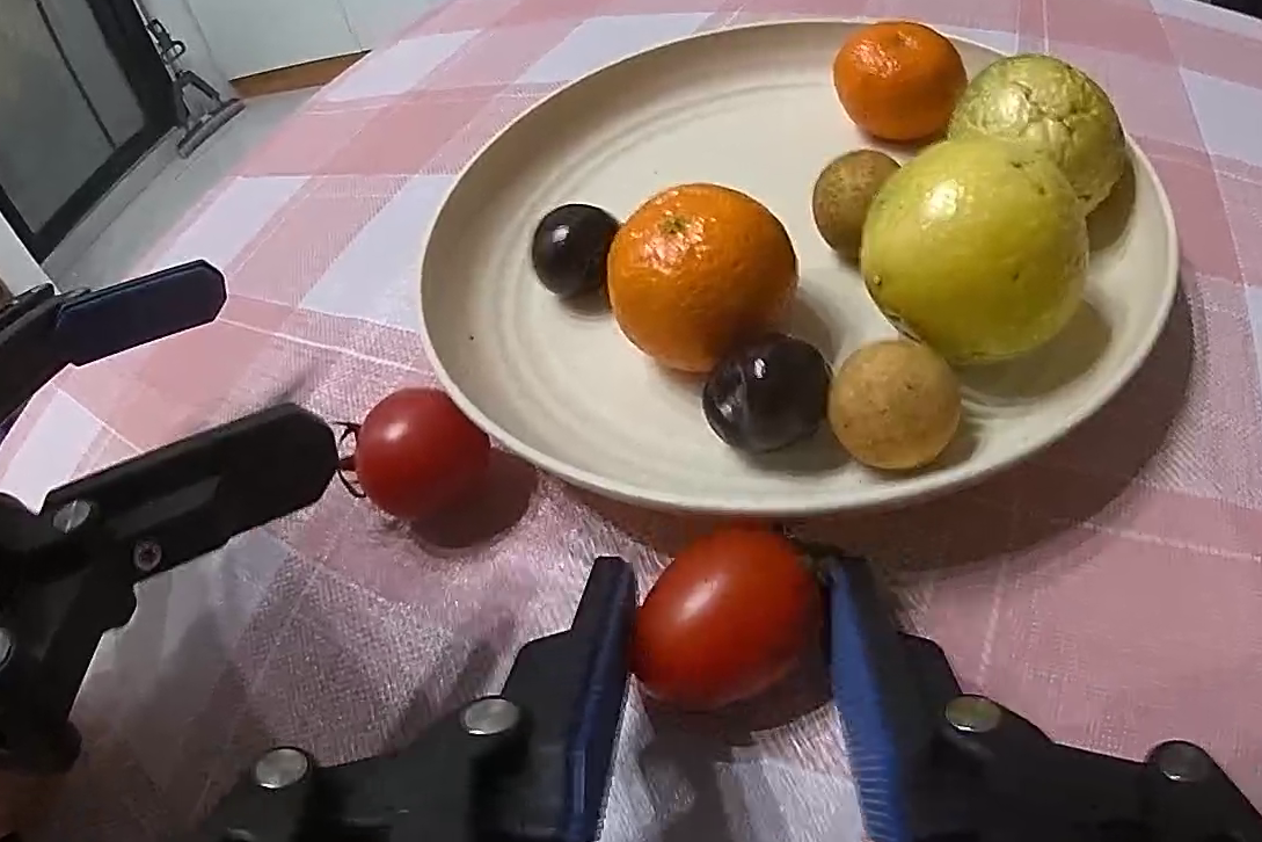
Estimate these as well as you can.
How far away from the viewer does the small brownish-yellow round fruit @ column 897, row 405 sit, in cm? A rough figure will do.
12 cm.
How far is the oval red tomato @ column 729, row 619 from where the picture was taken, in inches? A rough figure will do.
4 in.
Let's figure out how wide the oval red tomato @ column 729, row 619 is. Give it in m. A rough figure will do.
0.03 m.
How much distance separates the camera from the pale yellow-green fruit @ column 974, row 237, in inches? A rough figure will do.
5 in.
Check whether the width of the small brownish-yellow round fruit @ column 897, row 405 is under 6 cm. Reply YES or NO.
YES.
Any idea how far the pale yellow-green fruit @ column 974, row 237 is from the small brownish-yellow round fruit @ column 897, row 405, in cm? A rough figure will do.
3 cm.
